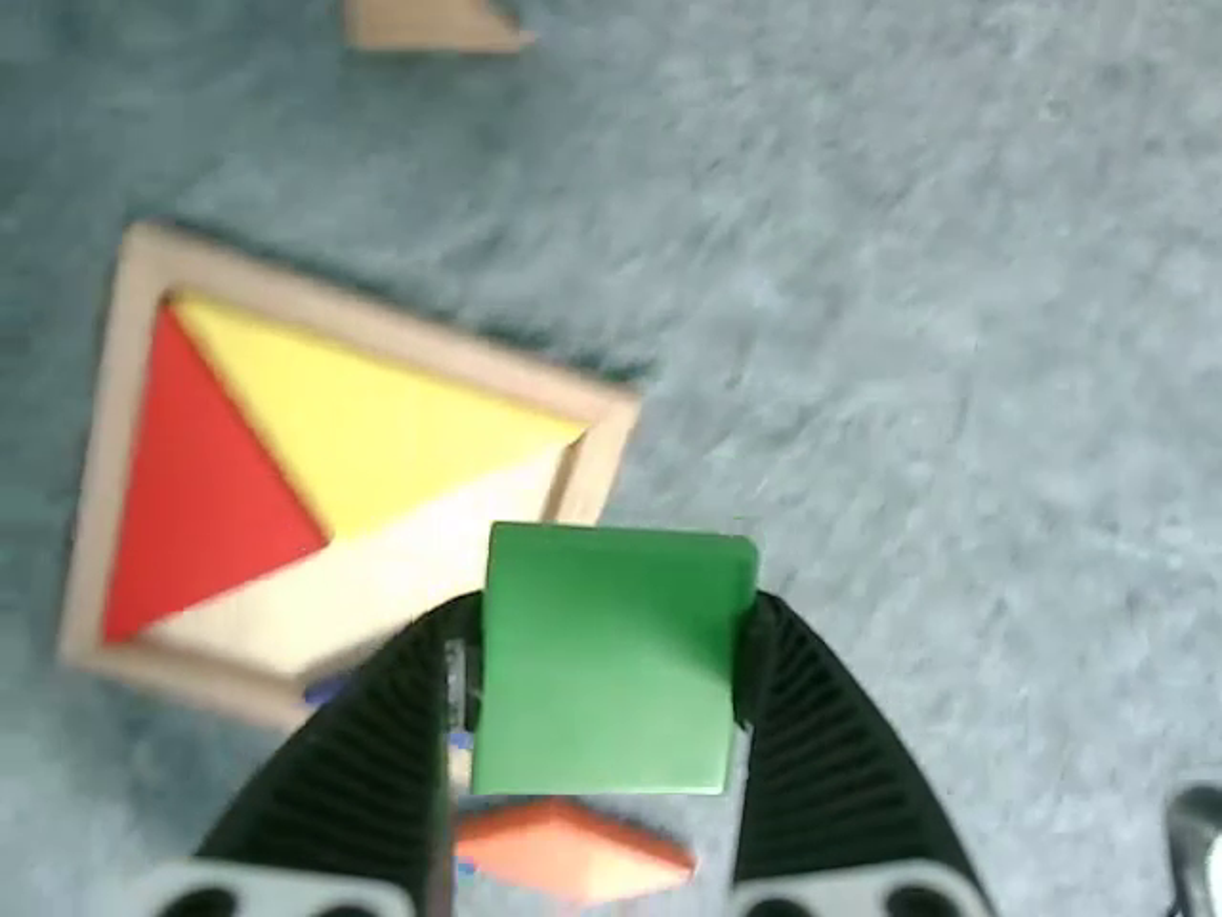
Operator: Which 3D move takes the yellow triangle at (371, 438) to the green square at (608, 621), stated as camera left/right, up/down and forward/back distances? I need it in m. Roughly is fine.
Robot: 0.06 metres right, then 0.03 metres down, then 0.09 metres back.
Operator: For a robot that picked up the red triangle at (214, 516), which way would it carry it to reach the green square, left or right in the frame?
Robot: Right.
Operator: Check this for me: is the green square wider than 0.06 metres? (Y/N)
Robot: N.
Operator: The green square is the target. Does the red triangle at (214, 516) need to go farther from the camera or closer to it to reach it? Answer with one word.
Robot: Closer.
